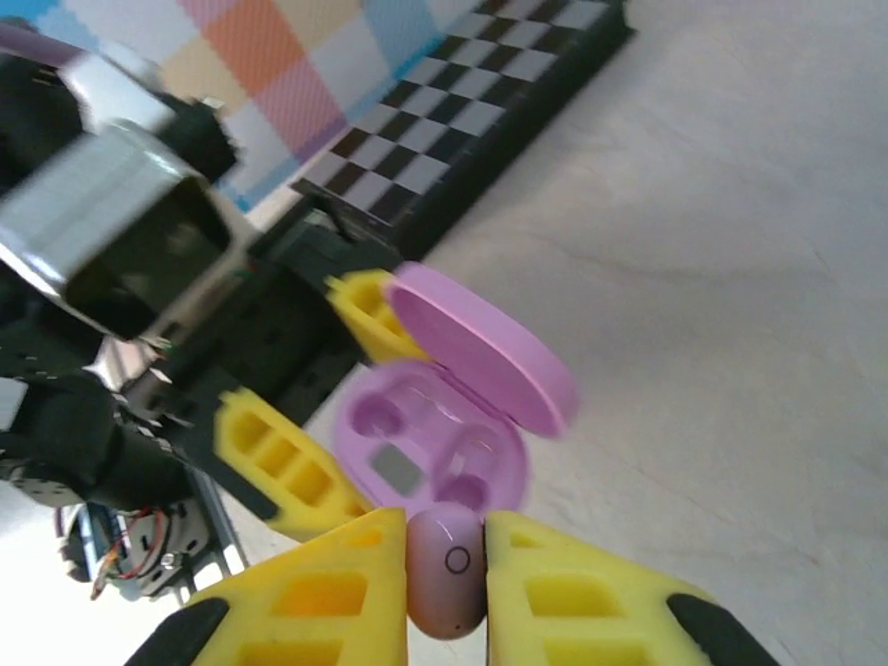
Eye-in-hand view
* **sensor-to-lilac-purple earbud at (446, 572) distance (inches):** 3
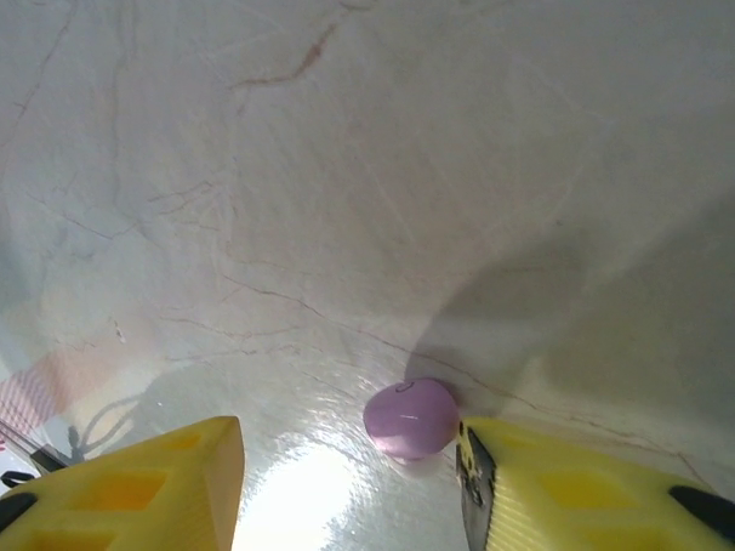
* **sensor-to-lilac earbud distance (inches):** 4
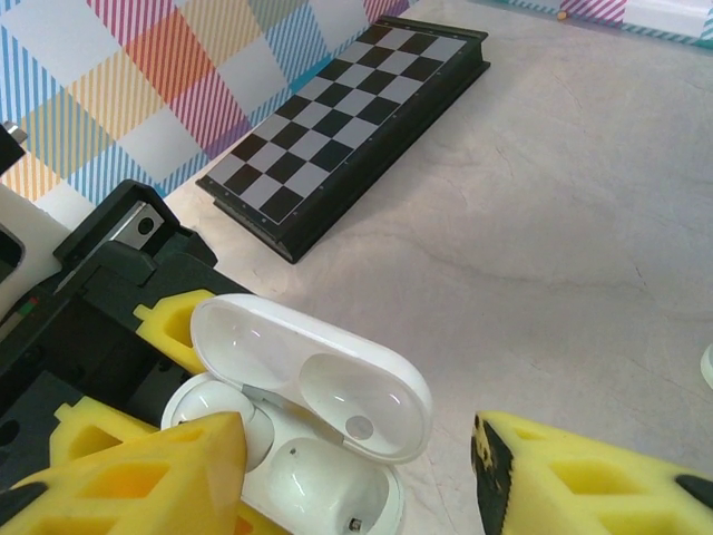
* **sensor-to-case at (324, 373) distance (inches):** 4
